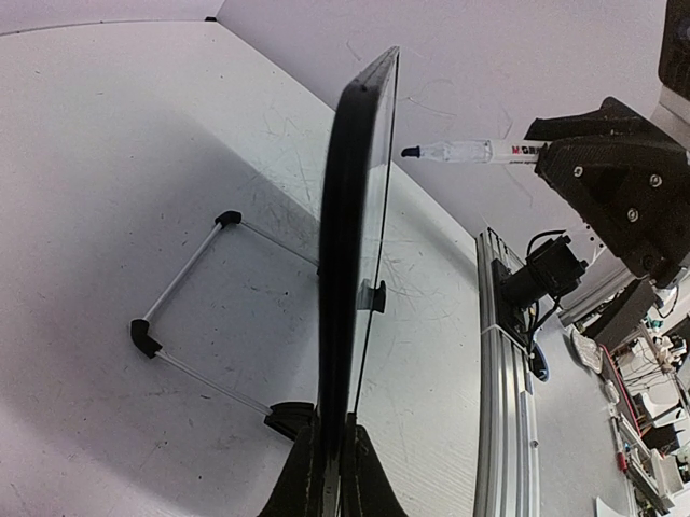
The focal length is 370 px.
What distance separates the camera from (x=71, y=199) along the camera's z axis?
22.4cm

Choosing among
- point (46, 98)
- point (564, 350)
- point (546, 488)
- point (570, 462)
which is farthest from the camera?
point (564, 350)

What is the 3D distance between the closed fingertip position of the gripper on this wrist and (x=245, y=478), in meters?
0.14

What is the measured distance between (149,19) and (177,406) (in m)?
0.63

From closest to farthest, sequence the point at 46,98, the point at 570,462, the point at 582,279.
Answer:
the point at 46,98, the point at 570,462, the point at 582,279

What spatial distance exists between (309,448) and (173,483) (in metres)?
0.14

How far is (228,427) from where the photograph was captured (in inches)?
7.99

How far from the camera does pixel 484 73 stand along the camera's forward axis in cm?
59.4

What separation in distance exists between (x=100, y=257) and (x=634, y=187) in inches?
12.55

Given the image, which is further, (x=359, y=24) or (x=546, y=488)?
(x=359, y=24)

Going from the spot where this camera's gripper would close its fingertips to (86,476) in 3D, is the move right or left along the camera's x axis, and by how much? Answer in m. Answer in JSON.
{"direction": "left", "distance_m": 0.127}

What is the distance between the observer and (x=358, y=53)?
0.65m

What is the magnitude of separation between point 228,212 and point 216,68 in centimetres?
32.5

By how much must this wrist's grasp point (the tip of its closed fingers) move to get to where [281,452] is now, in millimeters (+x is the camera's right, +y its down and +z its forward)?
(-35, 79, 119)

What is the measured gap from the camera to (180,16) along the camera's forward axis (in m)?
0.57

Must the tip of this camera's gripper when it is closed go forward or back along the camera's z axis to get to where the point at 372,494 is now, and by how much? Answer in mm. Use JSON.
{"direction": "back", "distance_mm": 31}

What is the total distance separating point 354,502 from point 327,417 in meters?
0.02

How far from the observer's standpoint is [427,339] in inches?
15.68

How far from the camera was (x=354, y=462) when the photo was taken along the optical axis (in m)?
0.07

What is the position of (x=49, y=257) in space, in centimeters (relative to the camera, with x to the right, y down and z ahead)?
(-18.7, 0.4, 18.9)

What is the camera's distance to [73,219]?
218 mm

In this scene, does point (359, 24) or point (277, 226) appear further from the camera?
point (359, 24)

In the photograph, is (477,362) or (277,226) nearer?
(277,226)

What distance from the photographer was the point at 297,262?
343 mm

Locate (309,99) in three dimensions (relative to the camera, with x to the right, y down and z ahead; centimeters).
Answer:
(-4.9, -28.7, 65.0)

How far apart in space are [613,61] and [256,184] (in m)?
0.68

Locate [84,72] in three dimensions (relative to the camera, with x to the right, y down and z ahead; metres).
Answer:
(-0.283, -0.202, 0.312)
